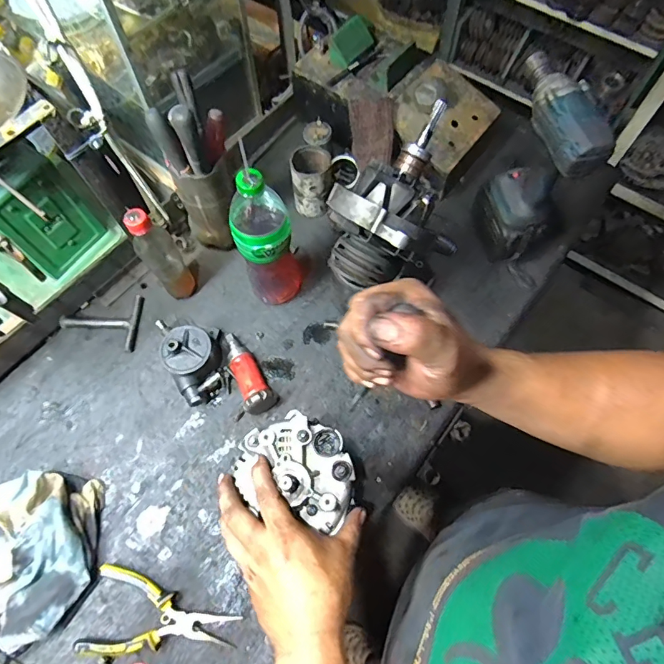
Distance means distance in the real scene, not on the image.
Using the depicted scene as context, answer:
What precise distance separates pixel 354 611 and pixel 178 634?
0.852m

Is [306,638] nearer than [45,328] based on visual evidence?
Yes

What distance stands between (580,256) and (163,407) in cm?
149.8

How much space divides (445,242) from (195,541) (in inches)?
23.72

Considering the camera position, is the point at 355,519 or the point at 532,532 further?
the point at 355,519

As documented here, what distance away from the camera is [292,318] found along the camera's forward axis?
0.750 meters

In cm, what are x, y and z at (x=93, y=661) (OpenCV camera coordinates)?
(-30.0, 41.4, 56.7)

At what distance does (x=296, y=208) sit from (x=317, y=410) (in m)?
0.367

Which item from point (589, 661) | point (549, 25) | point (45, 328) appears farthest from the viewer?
point (549, 25)

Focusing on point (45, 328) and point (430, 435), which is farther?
point (45, 328)

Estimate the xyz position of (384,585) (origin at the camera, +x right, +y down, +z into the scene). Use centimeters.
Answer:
(15.4, 74.7, 132.8)

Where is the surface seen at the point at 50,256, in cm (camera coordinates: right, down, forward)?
(-49.2, -13.2, 78.8)

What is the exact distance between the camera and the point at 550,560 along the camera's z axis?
0.302 m

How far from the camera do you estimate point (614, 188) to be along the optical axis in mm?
1329

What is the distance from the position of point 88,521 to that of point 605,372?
0.651m

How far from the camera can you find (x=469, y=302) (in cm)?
74.9

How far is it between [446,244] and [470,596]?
0.560m

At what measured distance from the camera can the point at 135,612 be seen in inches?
23.33

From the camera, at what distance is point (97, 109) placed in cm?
53.9

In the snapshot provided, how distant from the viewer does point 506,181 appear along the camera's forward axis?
69.0cm

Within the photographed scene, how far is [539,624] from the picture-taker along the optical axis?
0.887ft

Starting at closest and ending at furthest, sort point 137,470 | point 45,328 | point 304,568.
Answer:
point 304,568
point 137,470
point 45,328

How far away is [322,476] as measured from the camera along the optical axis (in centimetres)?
47.9
